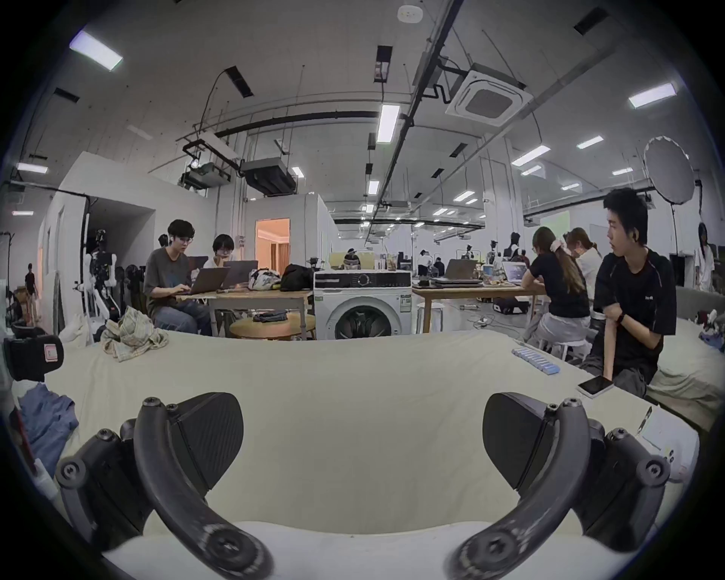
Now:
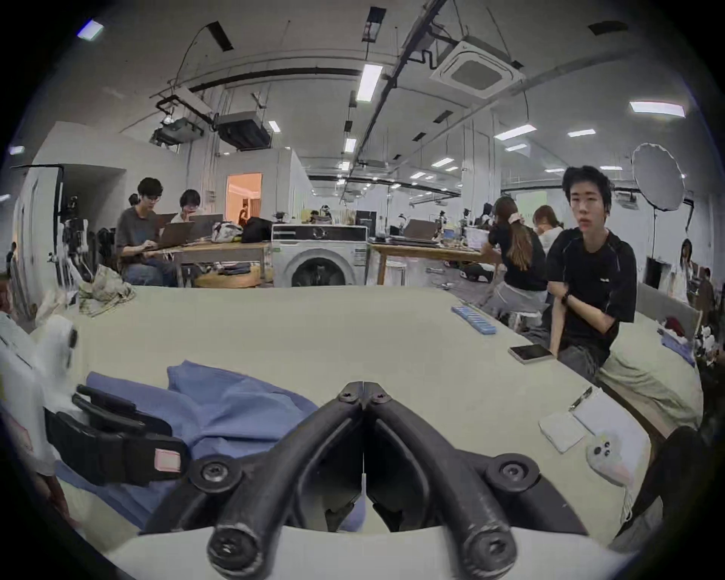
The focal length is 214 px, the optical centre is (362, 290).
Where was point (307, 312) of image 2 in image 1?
[370, 370]
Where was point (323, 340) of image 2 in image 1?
[400, 403]
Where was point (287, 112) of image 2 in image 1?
[310, 157]
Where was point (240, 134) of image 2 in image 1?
[267, 180]
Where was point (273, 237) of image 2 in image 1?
[315, 285]
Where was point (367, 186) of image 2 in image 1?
[390, 226]
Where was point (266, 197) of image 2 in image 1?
[295, 242]
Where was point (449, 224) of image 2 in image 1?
[478, 258]
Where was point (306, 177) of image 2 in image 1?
[332, 221]
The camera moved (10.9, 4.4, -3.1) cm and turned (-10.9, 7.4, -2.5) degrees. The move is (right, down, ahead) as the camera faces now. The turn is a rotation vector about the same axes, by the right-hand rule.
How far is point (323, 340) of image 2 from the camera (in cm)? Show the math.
Match in image 1: (400, 403)
Lens distortion: too large to triangulate
Estimated depth ≈ 50.6 cm
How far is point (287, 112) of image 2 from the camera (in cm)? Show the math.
Match in image 1: (310, 157)
Lens distortion: too large to triangulate
Estimated depth ≈ 506.9 cm
